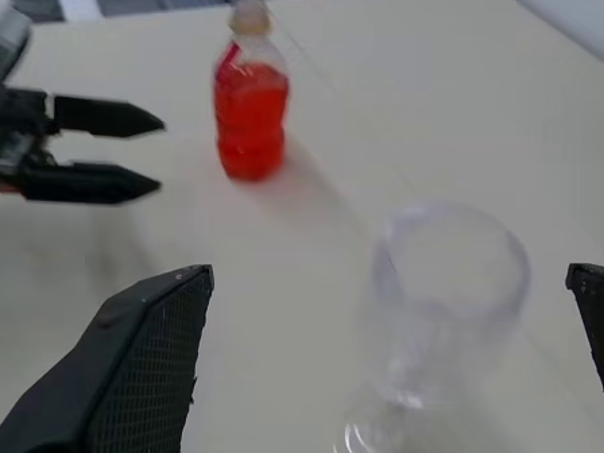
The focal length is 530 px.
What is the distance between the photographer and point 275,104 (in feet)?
1.44

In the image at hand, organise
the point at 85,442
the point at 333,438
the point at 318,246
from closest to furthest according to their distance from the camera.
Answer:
the point at 85,442, the point at 333,438, the point at 318,246

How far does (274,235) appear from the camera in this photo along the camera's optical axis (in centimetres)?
44.4

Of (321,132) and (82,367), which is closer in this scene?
(82,367)

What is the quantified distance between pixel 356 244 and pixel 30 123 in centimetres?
24.8

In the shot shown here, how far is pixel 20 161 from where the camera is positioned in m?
0.32

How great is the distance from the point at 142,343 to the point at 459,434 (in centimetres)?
31.1

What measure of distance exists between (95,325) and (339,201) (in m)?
0.41

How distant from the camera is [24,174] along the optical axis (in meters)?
0.32

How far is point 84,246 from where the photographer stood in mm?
425

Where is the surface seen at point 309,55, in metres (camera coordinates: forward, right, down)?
(0.644, 0.010, -0.206)

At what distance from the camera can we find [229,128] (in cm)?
44.5

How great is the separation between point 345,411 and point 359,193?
0.682ft

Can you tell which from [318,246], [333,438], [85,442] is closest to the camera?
[85,442]

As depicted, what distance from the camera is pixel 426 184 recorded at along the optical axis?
0.50 m

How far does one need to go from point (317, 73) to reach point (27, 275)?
0.37 m

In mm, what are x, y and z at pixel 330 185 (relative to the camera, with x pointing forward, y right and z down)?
(489, 28, -38)

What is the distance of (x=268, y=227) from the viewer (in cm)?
45.0

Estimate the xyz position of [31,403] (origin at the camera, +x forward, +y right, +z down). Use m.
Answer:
(0.063, -0.031, 0.020)

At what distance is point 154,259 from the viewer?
420 millimetres

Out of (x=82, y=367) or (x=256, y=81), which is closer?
(x=82, y=367)

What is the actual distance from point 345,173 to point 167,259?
0.600 feet
